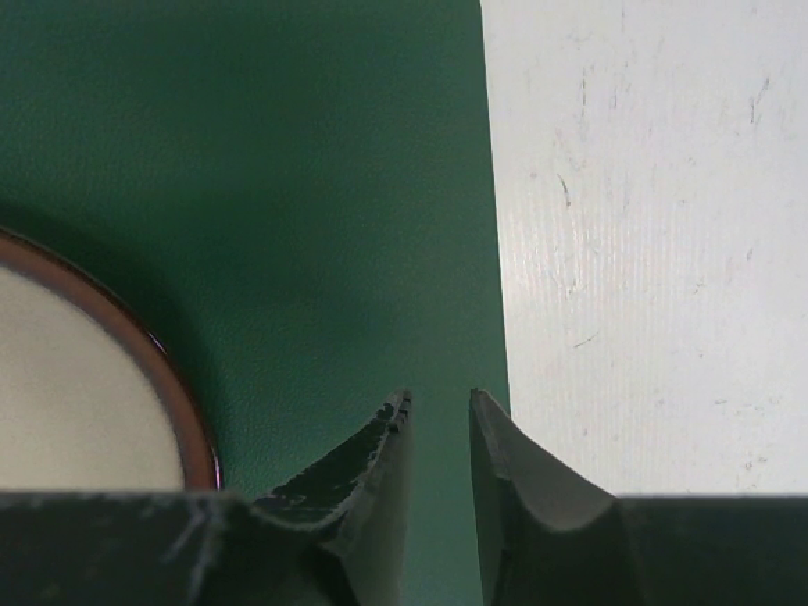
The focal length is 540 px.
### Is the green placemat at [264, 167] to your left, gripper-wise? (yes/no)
Yes.

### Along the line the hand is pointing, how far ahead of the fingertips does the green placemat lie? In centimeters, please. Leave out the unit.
9.2

